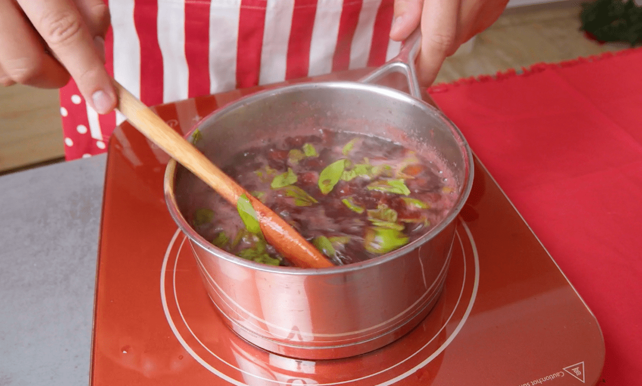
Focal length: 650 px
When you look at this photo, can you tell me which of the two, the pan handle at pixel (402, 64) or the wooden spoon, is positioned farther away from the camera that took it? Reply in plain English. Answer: The pan handle is the farther one.
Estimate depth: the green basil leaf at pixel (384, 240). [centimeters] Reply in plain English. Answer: Around 38.6 cm.
